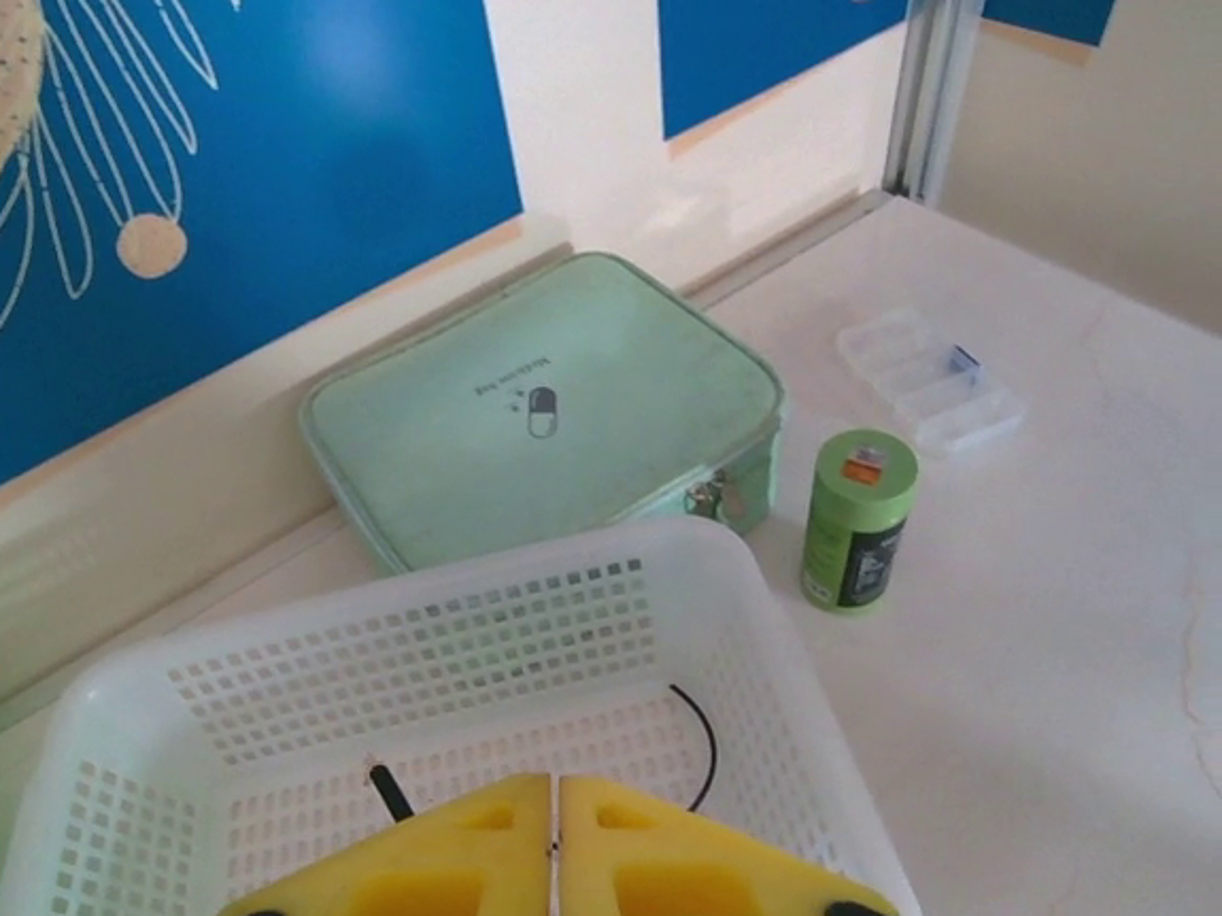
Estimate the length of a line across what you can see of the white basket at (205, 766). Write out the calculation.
Actual size ~ 35.4 cm
Edges: (19, 816), (832, 717)
Size in pixels = sqrt((832 - 19)**2 + (816 - 717)**2) = 819 px
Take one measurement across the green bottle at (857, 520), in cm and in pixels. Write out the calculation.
Actual size ~ 4.4 cm
Edges: (811, 514), (901, 527)
Size in pixels = sqrt((901 - 811)**2 + (527 - 514)**2) = 91 px
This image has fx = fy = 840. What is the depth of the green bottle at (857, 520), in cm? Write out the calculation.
Distance = focal length * actual size / size in pixels = 840 * 4.4 / 91 = 40.6 cm
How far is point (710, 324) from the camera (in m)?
0.53
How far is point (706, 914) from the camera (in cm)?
7.3
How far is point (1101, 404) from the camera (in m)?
0.55
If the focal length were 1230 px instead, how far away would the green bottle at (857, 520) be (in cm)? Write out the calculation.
Distance = focal length * actual size / size in pixels = 1230 * 4.4 / 91 = 59.5 cm
